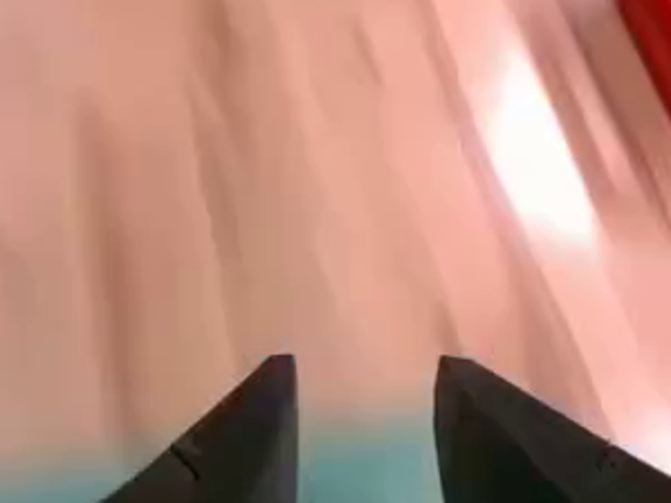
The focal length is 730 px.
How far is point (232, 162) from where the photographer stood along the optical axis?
0.28 meters

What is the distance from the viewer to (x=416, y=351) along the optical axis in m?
0.27

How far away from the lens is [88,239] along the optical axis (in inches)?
9.36

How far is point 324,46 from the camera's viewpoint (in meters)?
0.32

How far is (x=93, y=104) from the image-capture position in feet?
0.86

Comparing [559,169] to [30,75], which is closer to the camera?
[30,75]

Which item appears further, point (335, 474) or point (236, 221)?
point (236, 221)

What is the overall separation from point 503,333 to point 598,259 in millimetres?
72

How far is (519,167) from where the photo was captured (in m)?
0.34

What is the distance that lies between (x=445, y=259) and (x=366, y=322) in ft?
0.16

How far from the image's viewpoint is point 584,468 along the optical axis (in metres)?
0.07

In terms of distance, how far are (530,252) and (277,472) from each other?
257 mm

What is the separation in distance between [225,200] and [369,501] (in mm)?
116

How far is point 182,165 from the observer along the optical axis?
266mm

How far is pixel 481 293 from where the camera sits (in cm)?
29.4

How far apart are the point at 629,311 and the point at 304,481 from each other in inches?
6.79

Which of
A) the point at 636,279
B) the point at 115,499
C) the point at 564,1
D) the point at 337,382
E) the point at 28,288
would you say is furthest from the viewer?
the point at 564,1

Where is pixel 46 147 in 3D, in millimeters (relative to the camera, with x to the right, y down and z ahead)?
(-99, -36, 247)

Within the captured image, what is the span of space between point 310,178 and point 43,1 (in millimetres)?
121

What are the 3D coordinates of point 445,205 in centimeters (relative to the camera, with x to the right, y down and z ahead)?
(4.5, -1.9, 30.8)

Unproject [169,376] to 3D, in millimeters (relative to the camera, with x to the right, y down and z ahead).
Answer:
(-52, 39, 227)

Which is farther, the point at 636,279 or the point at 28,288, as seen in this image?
the point at 636,279

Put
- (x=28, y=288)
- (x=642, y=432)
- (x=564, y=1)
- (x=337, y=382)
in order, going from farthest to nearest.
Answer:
(x=564, y=1), (x=642, y=432), (x=337, y=382), (x=28, y=288)
